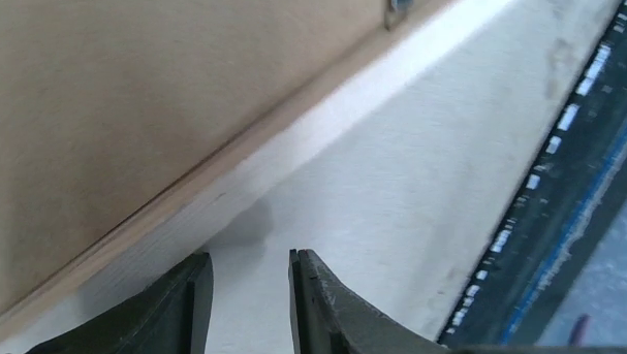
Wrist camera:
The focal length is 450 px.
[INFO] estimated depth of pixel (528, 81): 8.1 inches
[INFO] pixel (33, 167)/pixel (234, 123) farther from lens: pixel (234, 123)
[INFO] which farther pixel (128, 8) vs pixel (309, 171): pixel (309, 171)
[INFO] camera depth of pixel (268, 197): 6.0 inches
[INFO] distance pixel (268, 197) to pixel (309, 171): 0.7 inches
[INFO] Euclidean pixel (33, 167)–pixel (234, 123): 2.3 inches
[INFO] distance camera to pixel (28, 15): 3.7 inches
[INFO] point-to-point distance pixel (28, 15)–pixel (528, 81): 7.6 inches
